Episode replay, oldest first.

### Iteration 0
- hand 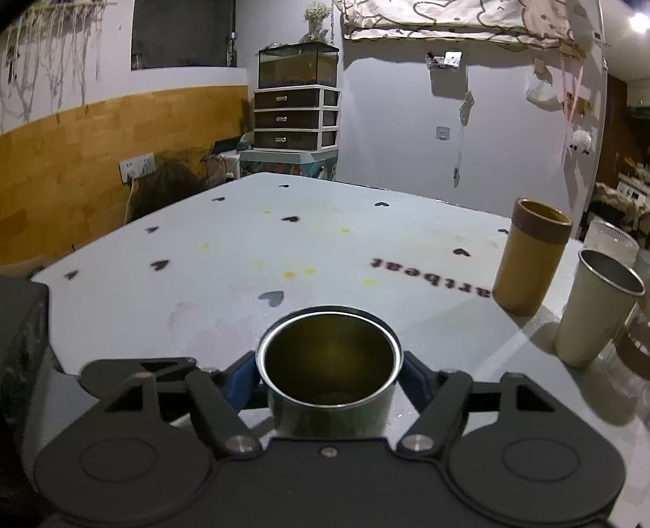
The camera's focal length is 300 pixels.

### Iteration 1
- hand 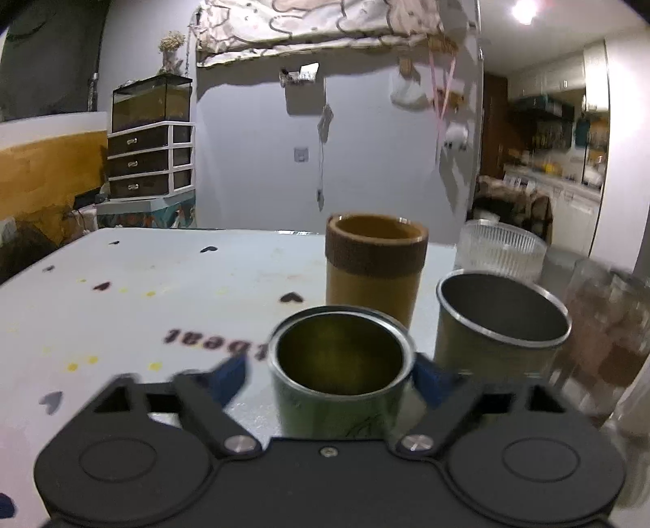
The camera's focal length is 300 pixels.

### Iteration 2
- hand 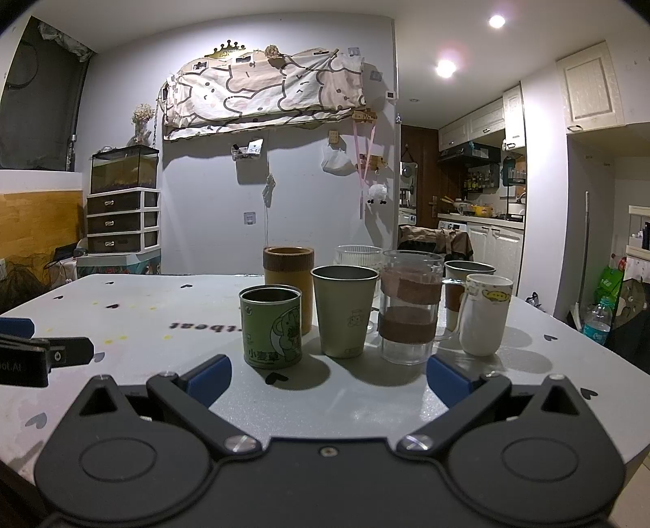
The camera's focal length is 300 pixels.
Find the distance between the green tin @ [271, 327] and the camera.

12.3 in.

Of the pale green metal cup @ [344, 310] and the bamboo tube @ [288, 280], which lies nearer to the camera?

The pale green metal cup.

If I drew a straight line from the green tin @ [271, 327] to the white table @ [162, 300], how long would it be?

14.0 in.

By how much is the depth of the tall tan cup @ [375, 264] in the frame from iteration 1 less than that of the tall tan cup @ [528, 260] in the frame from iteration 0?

3.2 in.

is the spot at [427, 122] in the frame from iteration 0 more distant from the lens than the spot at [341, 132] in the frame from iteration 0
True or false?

False.

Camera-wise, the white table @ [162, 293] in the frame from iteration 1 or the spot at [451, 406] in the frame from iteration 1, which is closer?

The spot at [451, 406] in the frame from iteration 1.

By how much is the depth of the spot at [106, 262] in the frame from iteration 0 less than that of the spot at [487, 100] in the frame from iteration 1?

80.8 in.

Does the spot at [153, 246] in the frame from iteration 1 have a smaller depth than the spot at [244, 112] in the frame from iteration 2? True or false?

True.

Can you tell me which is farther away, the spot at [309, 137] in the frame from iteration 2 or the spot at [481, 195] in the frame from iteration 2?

The spot at [481, 195] in the frame from iteration 2.

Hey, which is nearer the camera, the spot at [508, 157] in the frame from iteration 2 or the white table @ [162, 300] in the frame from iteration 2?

The white table @ [162, 300] in the frame from iteration 2.

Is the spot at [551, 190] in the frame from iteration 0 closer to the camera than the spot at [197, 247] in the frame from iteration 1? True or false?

False.

